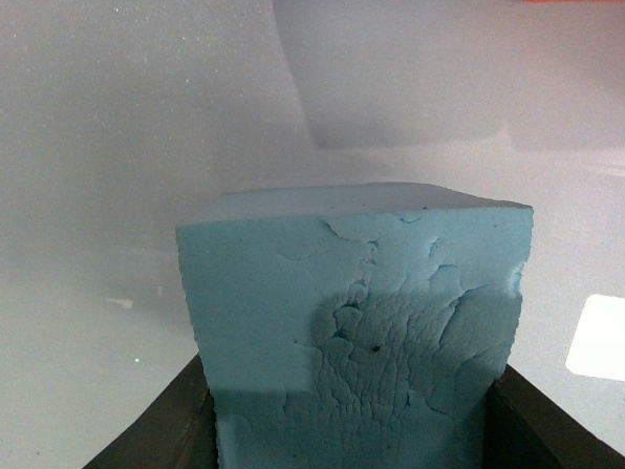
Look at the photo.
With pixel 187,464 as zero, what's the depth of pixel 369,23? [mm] 80 millimeters
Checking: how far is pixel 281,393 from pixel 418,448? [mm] 29 millimeters
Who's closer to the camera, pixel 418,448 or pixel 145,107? Pixel 418,448
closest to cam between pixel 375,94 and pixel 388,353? Pixel 388,353
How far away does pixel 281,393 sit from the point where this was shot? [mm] 75 millimeters
